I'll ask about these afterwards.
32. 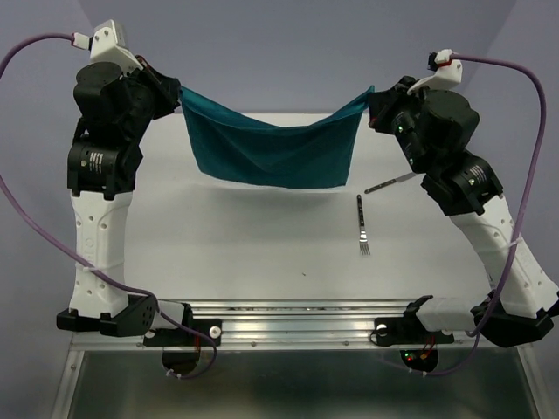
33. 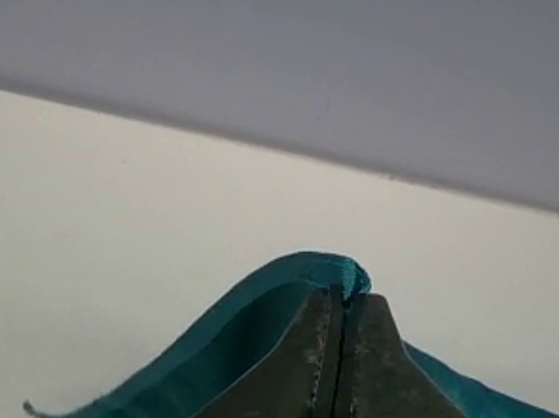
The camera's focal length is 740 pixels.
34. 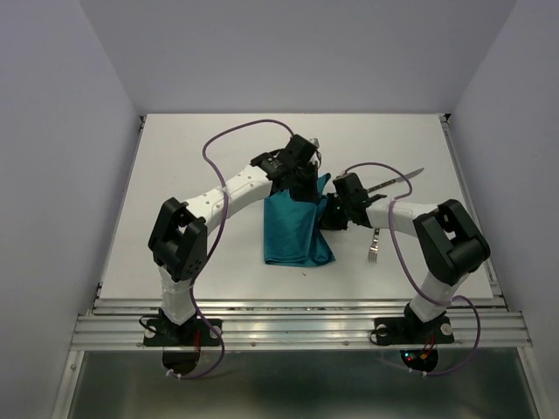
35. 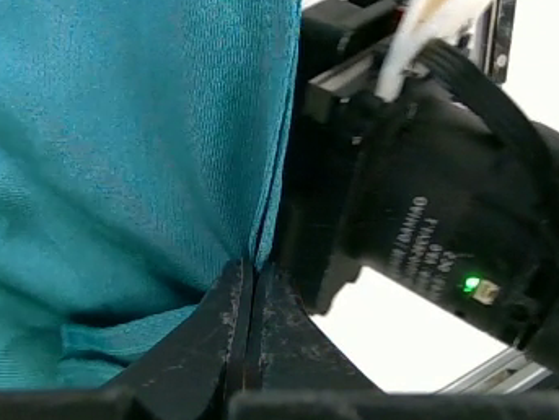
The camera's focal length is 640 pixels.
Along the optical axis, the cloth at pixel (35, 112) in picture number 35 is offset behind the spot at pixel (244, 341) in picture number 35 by one hundred seventeen millimetres.
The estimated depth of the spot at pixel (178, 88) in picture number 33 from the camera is seven hundred thirty-five millimetres.
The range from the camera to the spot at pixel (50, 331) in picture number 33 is six hundred thirty-three millimetres.
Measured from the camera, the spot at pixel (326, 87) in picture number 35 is one hundred fifty-four millimetres away.
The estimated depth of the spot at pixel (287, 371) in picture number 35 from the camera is eighty-two millimetres.
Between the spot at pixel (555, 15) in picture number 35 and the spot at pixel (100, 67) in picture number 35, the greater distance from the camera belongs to the spot at pixel (555, 15) in picture number 35.
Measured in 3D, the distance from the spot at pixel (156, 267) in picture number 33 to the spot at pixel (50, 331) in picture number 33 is one hundred eight millimetres.
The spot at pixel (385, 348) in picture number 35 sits three hundred seventy-four millimetres from the camera.
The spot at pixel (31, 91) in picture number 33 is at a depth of seven hundred fifty-three millimetres.
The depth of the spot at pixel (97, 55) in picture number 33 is seven hundred two millimetres.
